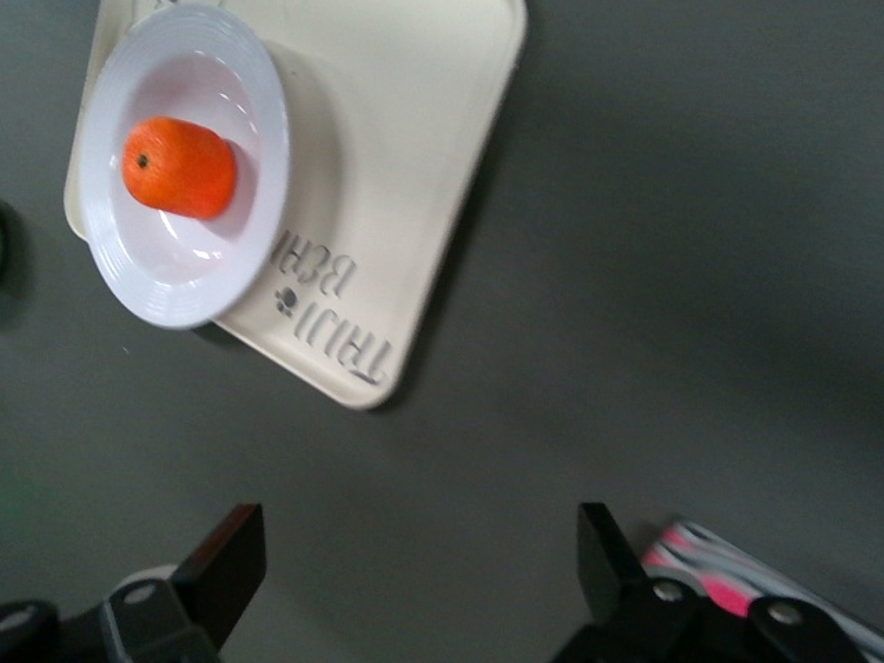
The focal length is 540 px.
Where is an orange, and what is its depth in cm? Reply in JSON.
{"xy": [180, 166], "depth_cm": 34.5}
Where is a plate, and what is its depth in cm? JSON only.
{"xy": [191, 62], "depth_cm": 37.5}
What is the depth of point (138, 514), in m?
0.467
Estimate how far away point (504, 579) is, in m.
0.311
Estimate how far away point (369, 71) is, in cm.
33.7
